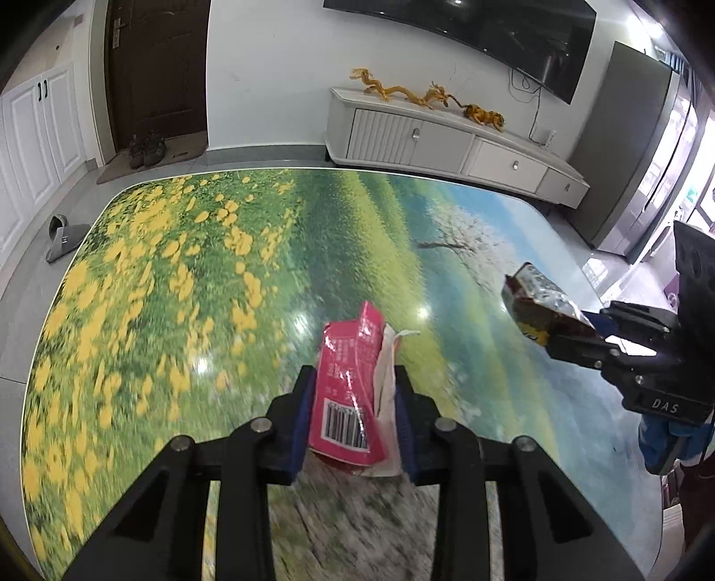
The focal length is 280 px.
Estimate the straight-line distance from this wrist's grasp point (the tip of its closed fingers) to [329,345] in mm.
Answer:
23

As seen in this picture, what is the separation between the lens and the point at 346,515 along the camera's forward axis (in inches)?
3.97

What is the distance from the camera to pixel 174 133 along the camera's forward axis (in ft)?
4.43

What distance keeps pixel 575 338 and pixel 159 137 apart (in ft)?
6.41

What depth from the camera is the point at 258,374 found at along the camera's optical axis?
0.455 feet

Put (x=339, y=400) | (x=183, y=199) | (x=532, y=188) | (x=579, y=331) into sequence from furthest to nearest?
(x=532, y=188)
(x=183, y=199)
(x=579, y=331)
(x=339, y=400)

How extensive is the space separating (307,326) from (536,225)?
34.0 cm

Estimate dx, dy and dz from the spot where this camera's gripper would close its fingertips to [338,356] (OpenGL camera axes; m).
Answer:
(-0.006, 0.012, 0.019)

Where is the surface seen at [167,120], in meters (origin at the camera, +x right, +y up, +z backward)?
(-1.294, 1.252, -1.258)

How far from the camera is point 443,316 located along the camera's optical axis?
18.4cm

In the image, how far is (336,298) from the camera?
0.18 meters

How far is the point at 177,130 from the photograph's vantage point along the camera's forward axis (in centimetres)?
133.9

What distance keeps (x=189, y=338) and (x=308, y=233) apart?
121 millimetres

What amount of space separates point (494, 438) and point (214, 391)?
16.2 cm

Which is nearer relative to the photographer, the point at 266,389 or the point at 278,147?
the point at 266,389

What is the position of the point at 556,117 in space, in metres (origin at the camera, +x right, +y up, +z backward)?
(1.372, 1.245, -1.153)

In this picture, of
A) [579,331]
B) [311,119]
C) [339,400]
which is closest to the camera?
[339,400]

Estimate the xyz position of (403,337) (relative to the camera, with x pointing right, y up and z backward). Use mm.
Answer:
(31, -23, -168)

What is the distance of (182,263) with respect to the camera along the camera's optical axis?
0.571 feet

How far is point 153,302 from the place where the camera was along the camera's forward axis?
15.1cm

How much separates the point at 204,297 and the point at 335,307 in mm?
88

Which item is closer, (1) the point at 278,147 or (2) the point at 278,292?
(2) the point at 278,292

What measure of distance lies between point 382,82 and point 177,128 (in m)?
1.42

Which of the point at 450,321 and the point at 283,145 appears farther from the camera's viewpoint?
the point at 283,145

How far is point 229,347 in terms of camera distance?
14.4 cm

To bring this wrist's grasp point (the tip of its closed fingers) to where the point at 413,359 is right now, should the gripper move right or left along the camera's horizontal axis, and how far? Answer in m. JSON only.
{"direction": "right", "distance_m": 0.036}

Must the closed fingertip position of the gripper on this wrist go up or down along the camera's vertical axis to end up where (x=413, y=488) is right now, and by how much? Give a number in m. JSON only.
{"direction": "down", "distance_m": 0.060}
